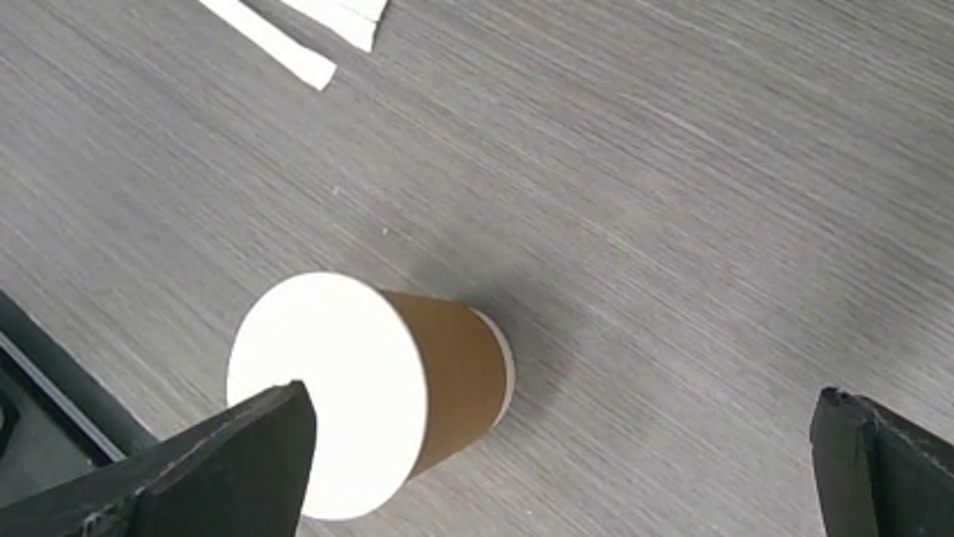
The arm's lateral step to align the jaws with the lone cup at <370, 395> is 7.0 cm to the left.
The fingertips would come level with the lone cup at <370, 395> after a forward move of 9.3 cm.
